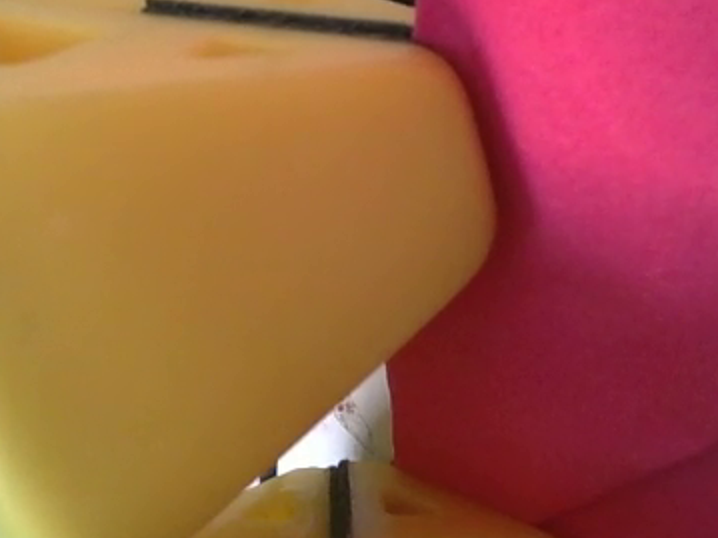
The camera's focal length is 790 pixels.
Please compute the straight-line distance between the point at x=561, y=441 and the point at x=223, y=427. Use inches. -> 1.3
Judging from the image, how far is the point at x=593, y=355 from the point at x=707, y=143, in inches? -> 0.8
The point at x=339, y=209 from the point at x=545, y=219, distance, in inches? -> 0.7
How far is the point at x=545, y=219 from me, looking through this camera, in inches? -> 2.4
